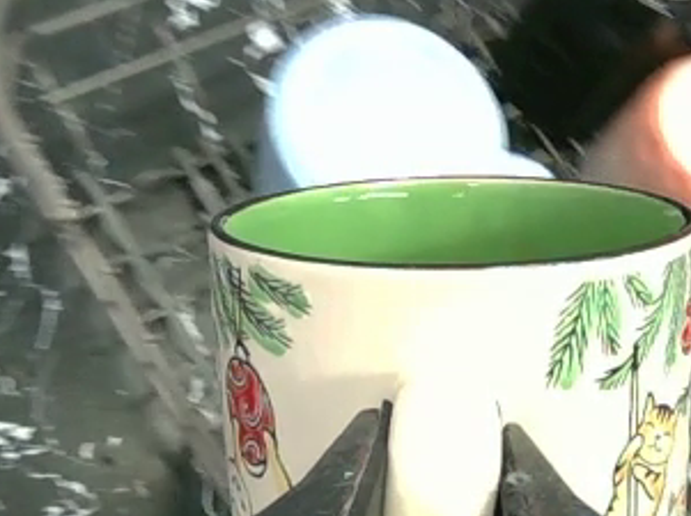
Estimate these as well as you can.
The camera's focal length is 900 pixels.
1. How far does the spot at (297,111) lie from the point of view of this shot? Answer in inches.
Roughly 14.6 inches.
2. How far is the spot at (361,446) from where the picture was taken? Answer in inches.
Roughly 4.7 inches.
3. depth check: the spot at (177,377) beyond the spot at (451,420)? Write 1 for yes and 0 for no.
1
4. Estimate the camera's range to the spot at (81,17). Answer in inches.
Roughly 18.6 inches.
